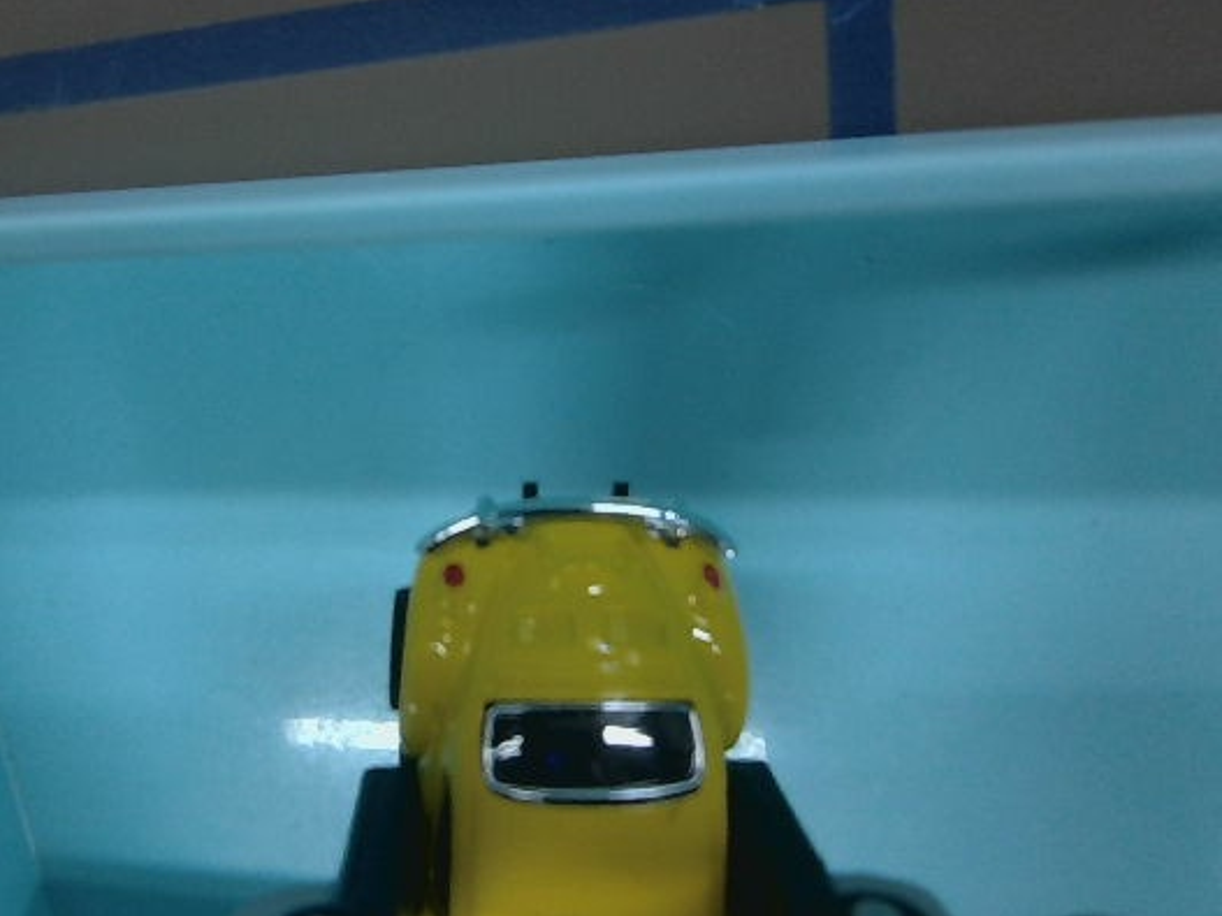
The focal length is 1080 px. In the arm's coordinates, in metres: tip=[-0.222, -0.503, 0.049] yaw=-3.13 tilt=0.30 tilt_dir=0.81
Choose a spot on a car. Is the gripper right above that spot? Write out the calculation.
Car: pixel (569, 652)
Spot straight below the gripper: (602, 644)
Error right in the picture ≈ 0.002 m
Error up in the picture ≈ 0.036 m
Picture right, in the arm's axes = (cos(yaw), sin(yaw)) = (cos(-3.13), sin(-3.13)) = (-1.000, -0.012)
Picture up, in the arm's axes = (-sin(yaw), cos(yaw)) = (0.012, -1.000)
Move = error right * picture right + error up * picture up = 0.002 * (-1.000, -0.012) + 0.036 * (0.012, -1.000) = (-0.002, -0.036) m
Target = tip + move = (-0.222, -0.503) + (-0.002, -0.036) = (-0.224, -0.539) m
Length of the move = sqrt((-0.002)^2 + (-0.036)^2) = 0.036 m
Lined up (within 0.02 m)? 0.036 >= 0.02, so no
